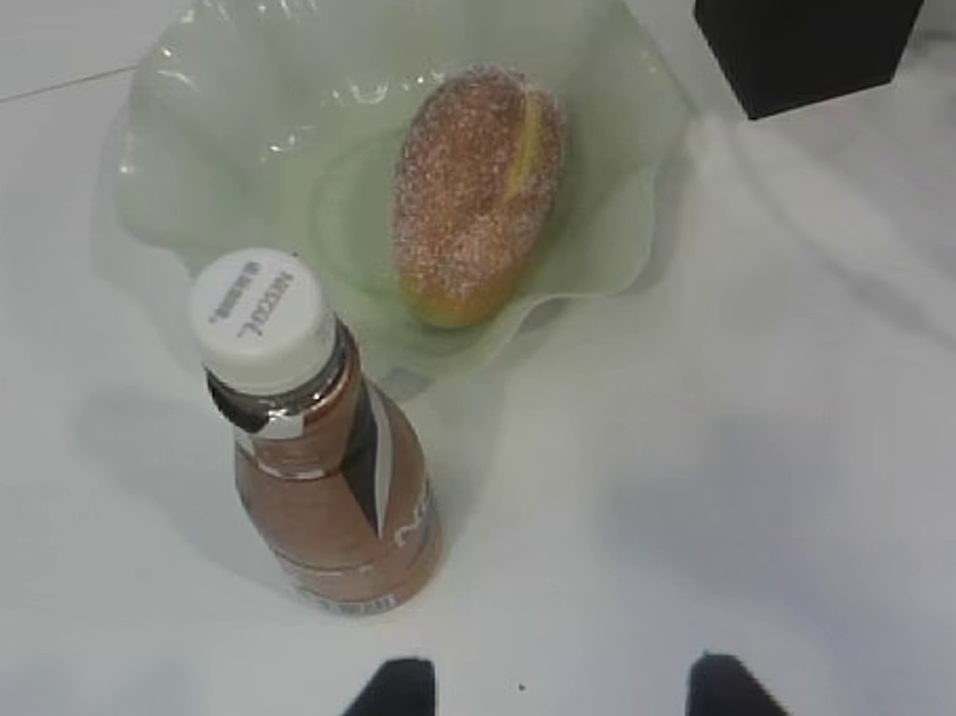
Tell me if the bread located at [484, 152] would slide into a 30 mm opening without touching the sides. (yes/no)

No

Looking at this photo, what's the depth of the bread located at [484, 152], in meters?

0.382 m

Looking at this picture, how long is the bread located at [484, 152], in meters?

0.101 m

